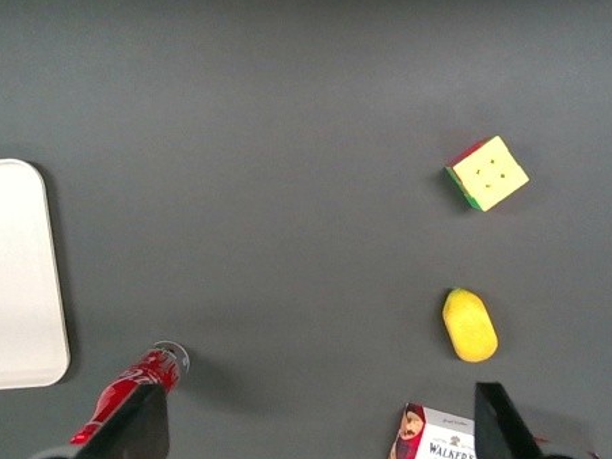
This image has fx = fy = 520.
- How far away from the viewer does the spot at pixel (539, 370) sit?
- 0.589 metres.
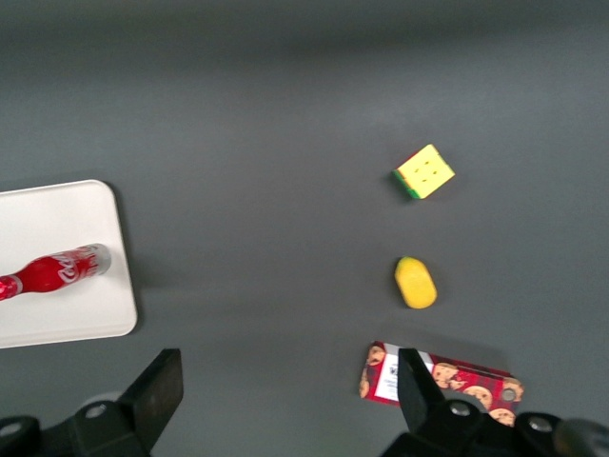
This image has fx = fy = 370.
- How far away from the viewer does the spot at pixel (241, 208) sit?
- 0.585 metres.
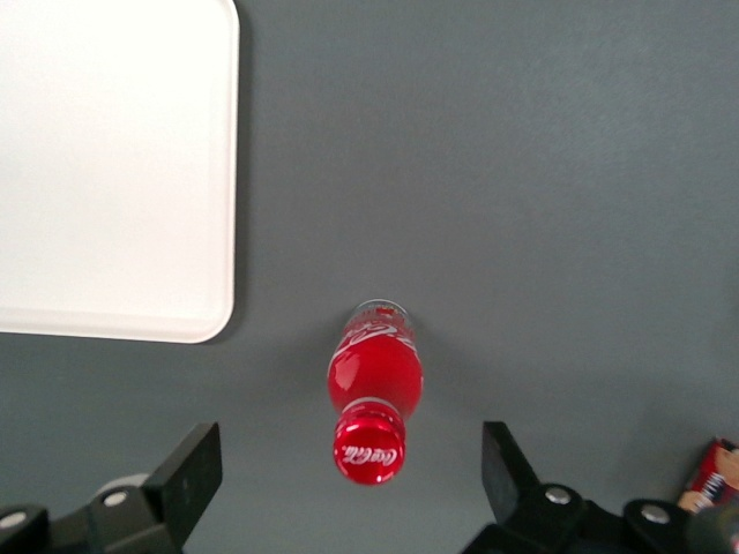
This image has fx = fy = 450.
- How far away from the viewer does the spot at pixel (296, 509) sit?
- 0.367 metres.
